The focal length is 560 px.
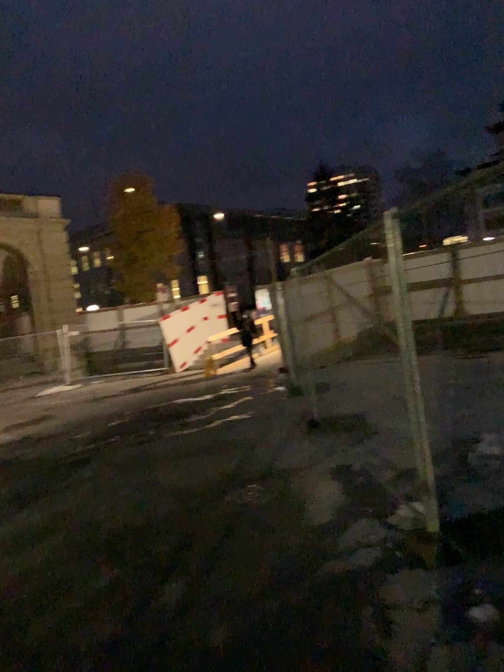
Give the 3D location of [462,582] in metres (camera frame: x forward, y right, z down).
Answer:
(2.83, 1.07, 1.29)

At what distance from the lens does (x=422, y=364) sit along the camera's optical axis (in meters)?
3.12

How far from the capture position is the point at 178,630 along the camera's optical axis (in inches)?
110

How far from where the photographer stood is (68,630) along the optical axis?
2955mm

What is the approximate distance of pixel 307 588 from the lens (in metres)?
3.00

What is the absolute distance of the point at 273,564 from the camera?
338 centimetres

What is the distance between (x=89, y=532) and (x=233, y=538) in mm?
1232

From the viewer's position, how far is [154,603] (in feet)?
10.1

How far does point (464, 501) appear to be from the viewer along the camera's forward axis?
110 inches

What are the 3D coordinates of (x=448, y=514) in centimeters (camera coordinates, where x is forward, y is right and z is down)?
(310, 110, 103)

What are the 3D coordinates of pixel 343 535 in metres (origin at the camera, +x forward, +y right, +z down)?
(3.61, 0.60, 1.34)

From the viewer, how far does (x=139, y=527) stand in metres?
4.30

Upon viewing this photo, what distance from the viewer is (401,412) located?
372 cm

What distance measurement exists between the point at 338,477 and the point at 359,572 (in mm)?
1630
